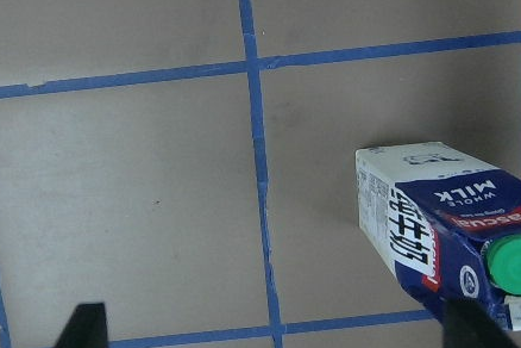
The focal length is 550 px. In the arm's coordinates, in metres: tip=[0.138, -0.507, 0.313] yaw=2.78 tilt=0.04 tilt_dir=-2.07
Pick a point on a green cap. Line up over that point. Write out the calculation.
Green cap: pixel (520, 263)
Where the gripper would land: (244, 151)
Error right in the image ≈ 0.139 m
Error up in the image ≈ -0.035 m
Image right, in the arm's axes = (cos(yaw), sin(yaw)) = (cos(2.78), sin(2.78)) = (-0.935, 0.354)
Image up, in the arm's axes = (-sin(yaw), cos(yaw)) = (-0.354, -0.935)
Move = error right × image right + error up × image up = 0.139 × (-0.935, 0.354) + (-0.035) × (-0.354, -0.935) = (-0.118, 0.082) m
Goal = tip + move = (0.138, -0.507) + (-0.118, 0.082) = (0.020, -0.425) m
Distance to move = √((-0.118)² + 0.082²) = 0.144 m
Lined up already (within 0.02 m)? 0.144 ≥ 0.02, so no
